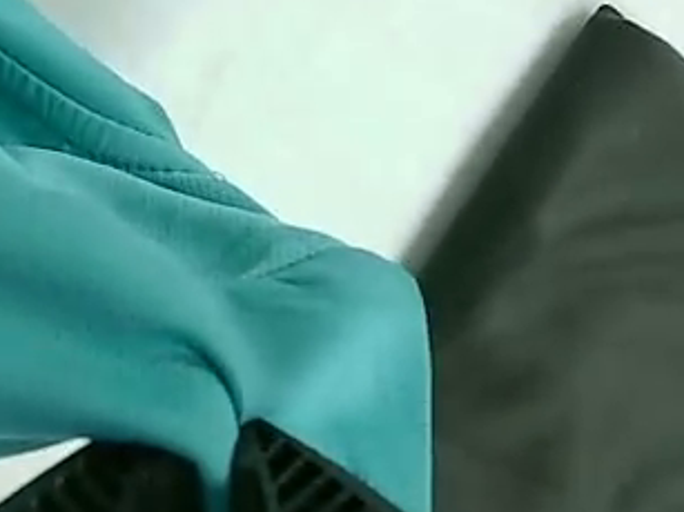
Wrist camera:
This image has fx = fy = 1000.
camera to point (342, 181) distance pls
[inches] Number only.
10.5
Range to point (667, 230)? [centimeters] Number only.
27.2
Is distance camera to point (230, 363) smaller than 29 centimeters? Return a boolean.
True
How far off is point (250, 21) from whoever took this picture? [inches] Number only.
10.1
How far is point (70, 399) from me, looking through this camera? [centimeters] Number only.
12.7
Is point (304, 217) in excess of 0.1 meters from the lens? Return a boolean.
True
